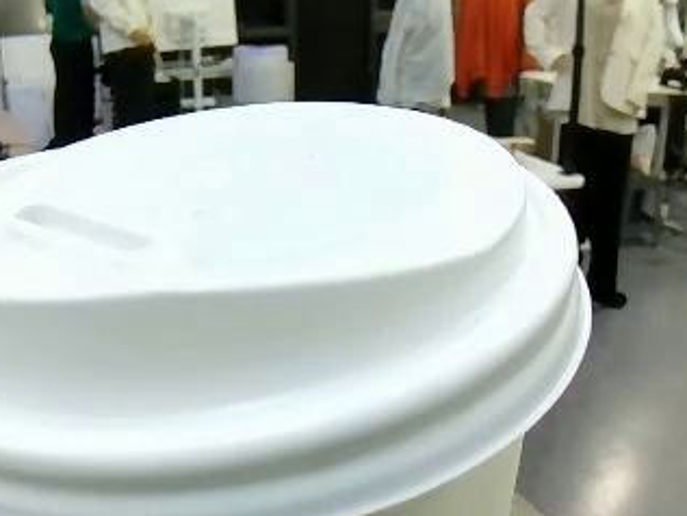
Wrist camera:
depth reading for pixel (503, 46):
411 cm
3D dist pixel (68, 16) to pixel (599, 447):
377 cm
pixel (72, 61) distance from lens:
451 cm
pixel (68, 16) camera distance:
440 cm
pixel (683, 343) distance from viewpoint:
321 cm
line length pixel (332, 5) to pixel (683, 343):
480 cm
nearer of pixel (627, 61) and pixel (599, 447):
pixel (599, 447)
